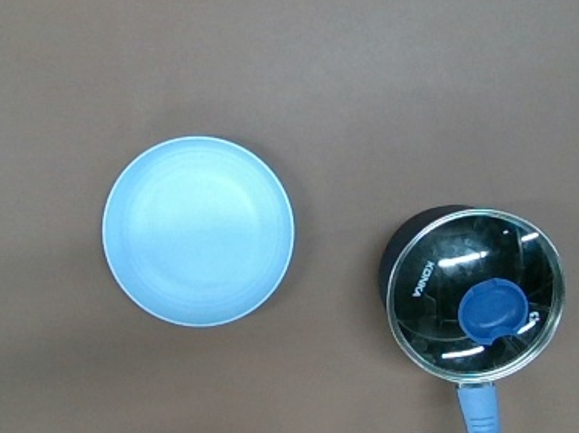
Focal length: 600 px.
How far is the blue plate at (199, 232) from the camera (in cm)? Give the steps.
Physical span ~ 20.2 cm
Edges: (103, 232), (294, 232)
Span in pixels = 294 - 103 = 191 px
Depth = focal length * physical span / span in pixels = 600 * 20.2 / 191 = 63.5 cm
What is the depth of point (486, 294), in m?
0.539
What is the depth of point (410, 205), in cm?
64.9
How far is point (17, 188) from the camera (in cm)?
64.7
